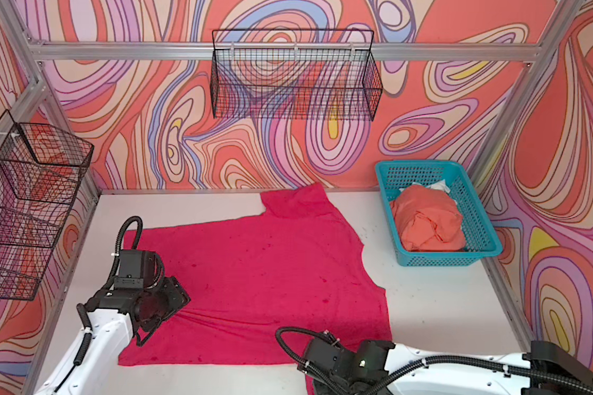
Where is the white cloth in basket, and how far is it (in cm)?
(443, 188), 120.1 cm
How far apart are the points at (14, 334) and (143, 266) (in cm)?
44.6
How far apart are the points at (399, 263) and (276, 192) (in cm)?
44.0
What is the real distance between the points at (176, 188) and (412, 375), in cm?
95.2
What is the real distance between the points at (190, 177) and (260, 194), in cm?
23.0
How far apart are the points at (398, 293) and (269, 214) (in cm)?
42.5
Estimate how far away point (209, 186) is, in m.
1.274
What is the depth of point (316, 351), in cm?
64.3
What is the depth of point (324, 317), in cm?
95.5
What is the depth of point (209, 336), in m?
0.929
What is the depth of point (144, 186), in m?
1.267
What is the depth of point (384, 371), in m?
0.559
